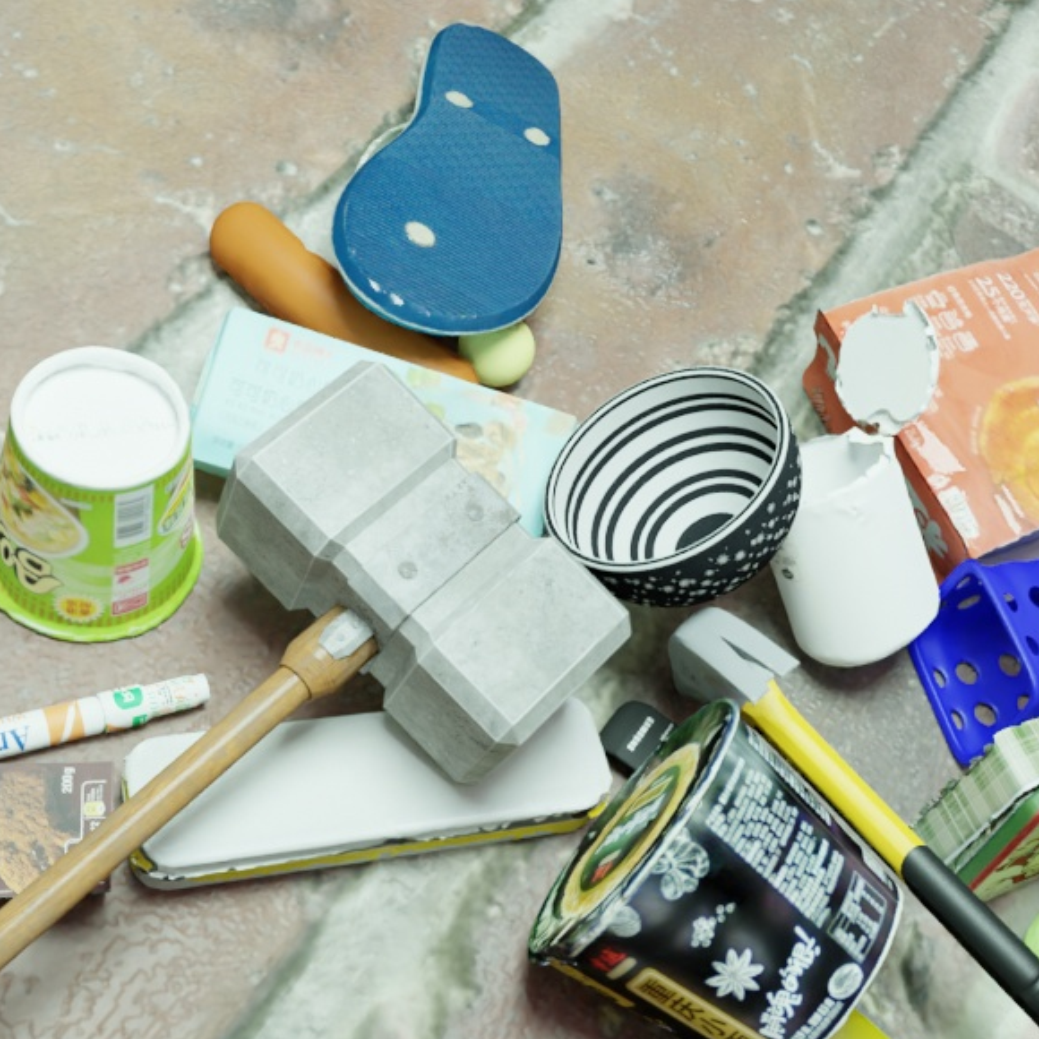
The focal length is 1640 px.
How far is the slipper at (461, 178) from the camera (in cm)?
90.2
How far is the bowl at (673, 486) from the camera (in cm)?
76.3
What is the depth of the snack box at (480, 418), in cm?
78.6
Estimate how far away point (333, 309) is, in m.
0.821
